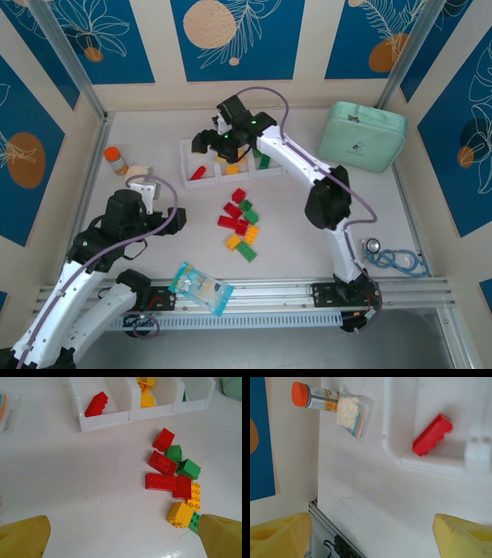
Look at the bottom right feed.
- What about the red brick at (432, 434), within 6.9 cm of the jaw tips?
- No.
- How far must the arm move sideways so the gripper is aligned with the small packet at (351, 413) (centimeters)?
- 5.0 cm to the left, approximately.
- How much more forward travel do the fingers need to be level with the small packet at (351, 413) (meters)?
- Around 0.315 m forward.
